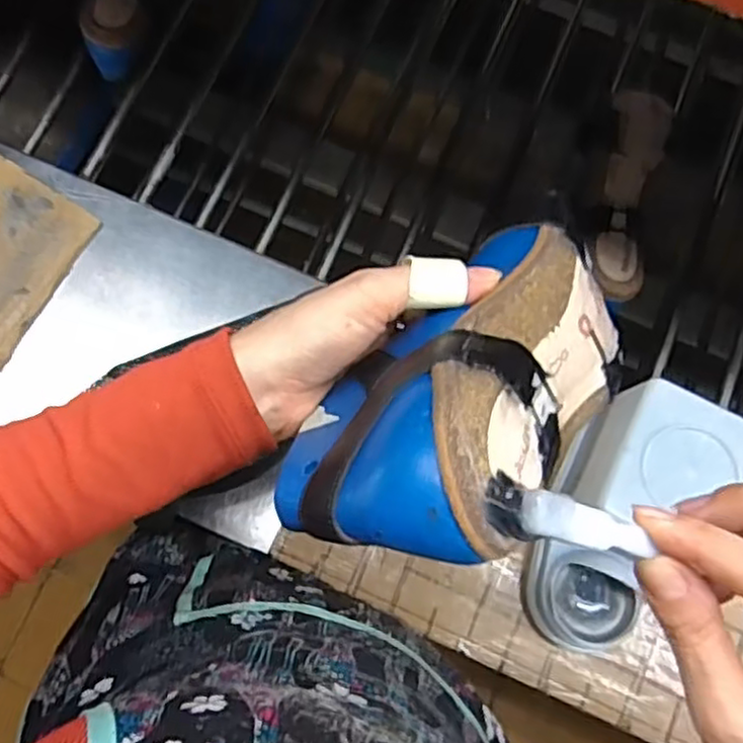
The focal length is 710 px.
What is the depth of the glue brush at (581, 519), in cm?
22.4
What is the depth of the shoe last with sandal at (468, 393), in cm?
28.1
